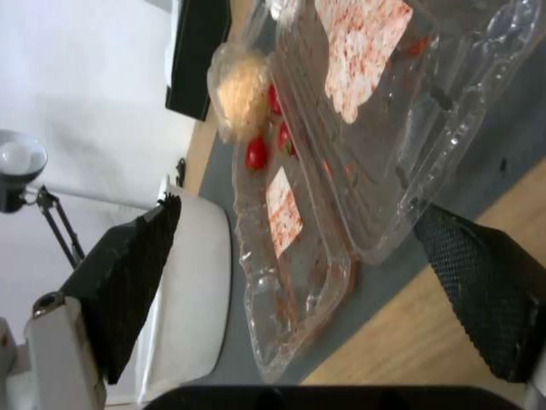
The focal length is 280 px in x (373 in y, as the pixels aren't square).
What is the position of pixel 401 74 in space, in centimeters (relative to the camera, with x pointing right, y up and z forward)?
(7.6, 5.9, 16.5)

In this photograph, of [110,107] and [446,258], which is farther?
[110,107]

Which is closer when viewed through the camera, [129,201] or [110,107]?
[110,107]

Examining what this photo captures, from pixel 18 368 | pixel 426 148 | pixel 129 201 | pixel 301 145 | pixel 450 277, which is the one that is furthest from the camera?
pixel 129 201

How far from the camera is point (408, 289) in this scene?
0.150 metres

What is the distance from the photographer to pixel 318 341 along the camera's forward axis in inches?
8.23

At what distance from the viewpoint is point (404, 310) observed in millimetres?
150

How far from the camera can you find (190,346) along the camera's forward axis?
347 millimetres

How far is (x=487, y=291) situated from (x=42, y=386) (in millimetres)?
112

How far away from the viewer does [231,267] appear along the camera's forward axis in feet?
1.230

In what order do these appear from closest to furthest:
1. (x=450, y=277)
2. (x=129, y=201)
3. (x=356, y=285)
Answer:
(x=450, y=277)
(x=356, y=285)
(x=129, y=201)

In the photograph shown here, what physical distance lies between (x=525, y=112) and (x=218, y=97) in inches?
11.07

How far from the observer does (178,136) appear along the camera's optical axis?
35.33 inches

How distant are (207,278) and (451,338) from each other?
0.893 feet

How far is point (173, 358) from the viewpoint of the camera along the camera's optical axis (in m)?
0.339

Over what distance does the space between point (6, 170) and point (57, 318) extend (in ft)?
2.621

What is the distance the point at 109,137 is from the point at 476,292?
959 millimetres

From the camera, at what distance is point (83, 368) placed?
0.059 metres

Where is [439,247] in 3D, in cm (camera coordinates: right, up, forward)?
(5.9, -1.2, 9.9)

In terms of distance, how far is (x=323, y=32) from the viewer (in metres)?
0.235

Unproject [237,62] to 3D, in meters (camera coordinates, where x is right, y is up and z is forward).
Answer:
(-0.044, 0.125, 0.323)

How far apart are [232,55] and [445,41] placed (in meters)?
0.246
